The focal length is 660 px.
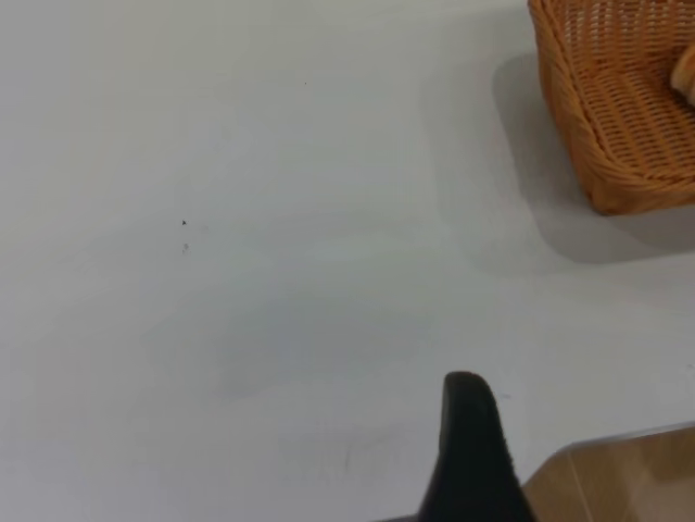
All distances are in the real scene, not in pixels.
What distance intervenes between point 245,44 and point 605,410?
40.8cm

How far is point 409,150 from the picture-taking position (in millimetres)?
523

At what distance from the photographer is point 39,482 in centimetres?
40.9

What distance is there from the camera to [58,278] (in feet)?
1.55

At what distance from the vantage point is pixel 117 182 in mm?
509

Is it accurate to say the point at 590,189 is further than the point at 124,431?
Yes

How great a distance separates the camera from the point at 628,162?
496mm

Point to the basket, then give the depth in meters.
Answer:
(619, 119), 0.514 meters

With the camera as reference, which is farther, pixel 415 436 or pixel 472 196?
pixel 472 196

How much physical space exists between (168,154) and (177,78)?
7.8cm

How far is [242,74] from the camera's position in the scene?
55.9 cm

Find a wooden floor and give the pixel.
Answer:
[619, 479]

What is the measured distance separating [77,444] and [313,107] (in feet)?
1.00

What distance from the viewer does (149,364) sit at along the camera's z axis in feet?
1.45

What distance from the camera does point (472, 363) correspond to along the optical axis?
438mm

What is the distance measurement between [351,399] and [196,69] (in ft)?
1.03

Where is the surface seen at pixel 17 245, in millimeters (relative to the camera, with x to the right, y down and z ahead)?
(-243, -17, 485)

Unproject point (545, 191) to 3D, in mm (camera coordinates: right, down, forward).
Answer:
(144, -58, 504)

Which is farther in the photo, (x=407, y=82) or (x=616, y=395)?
(x=407, y=82)
